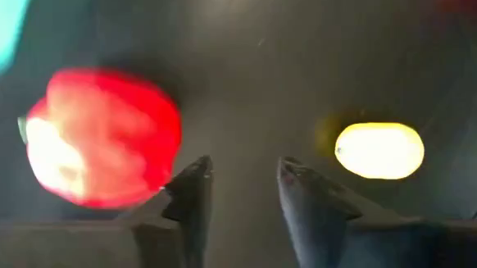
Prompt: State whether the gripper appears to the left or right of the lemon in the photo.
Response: Left.

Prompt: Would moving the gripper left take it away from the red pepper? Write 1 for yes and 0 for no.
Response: 0

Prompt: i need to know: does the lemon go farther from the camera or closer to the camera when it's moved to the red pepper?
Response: Closer.

